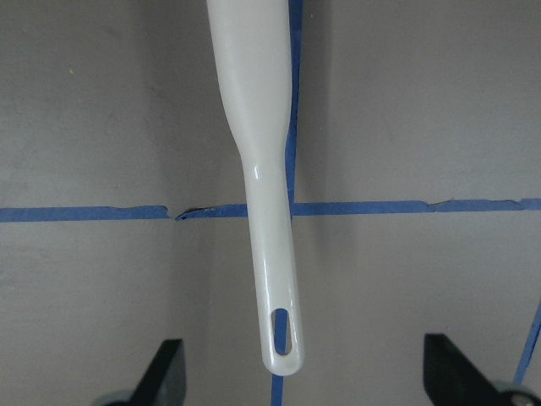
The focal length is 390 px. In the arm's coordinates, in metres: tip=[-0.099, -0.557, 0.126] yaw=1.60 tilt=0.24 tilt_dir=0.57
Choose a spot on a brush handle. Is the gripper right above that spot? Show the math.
Brush handle: pixel (248, 29)
Where the gripper would land: (281, 280)
Offset right in the image ≈ -0.010 m
Offset up in the image ≈ 0.127 m
Image right, in the arm's axes = (cos(yaw), sin(yaw)) = (cos(1.60), sin(1.60)) = (-0.029, 1.000)
Image up, in the arm's axes = (-sin(yaw), cos(yaw)) = (-1.000, -0.029)
Move = offset right · image right + offset up · image up = -0.010 · (-0.029, 1.000) + 0.127 · (-1.000, -0.029) = (-0.127, -0.014) m
Target = tip + move = (-0.099, -0.557) + (-0.127, -0.014) = (-0.226, -0.571) m
Length of the move = √((-0.127)² + (-0.014)²) = 0.128 m
Lined up (within 0.02 m)? 0.128 ≥ 0.02, so no
